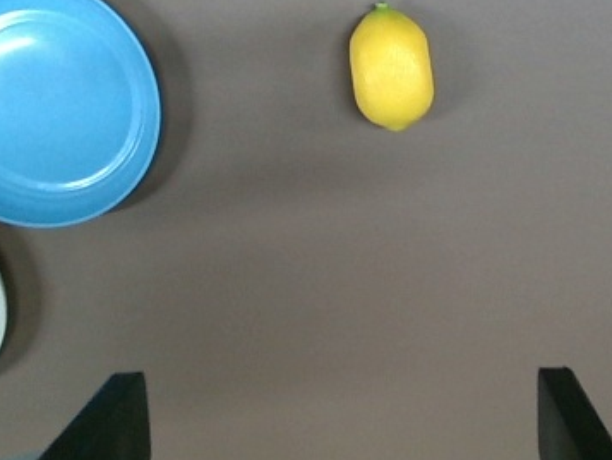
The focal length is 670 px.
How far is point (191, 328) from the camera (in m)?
0.576
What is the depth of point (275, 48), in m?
0.514
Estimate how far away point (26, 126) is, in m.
0.518
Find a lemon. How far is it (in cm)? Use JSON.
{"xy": [391, 67], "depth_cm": 46.0}
